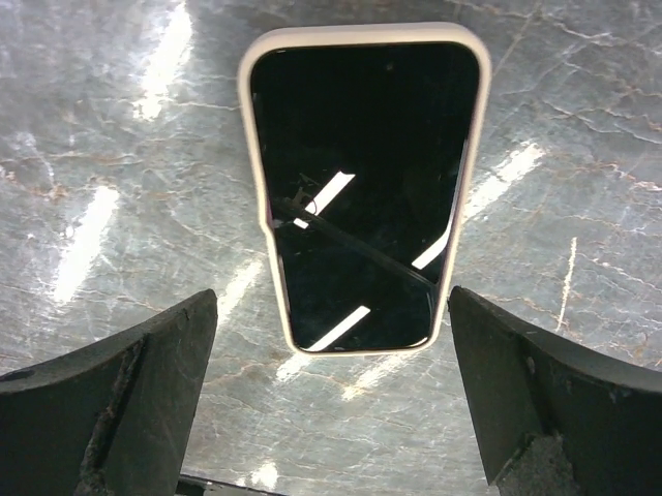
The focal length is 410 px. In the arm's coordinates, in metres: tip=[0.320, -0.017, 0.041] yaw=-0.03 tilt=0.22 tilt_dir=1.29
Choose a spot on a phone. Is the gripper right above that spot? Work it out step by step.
Phone: at (362, 116)
Going straight down, the gripper lands at: (329, 262)
Offset right in the image ≈ 0.011 m
Offset up in the image ≈ 0.061 m
Image right, in the arm's axes = (cos(yaw), sin(yaw)) = (cos(-0.03), sin(-0.03)) = (1.000, -0.030)
Image up, in the arm's axes = (-sin(yaw), cos(yaw)) = (0.030, 1.000)
Move = offset right × image right + offset up × image up = 0.011 × (1.000, -0.030) + 0.061 × (0.030, 1.000) = (0.013, 0.061) m
Target = tip + move = (0.320, -0.017) + (0.013, 0.061) = (0.333, 0.044) m
Length of the move = √(0.013² + 0.061²) = 0.062 m
Lined up (within 0.02 m)? 0.062 ≥ 0.02, so no
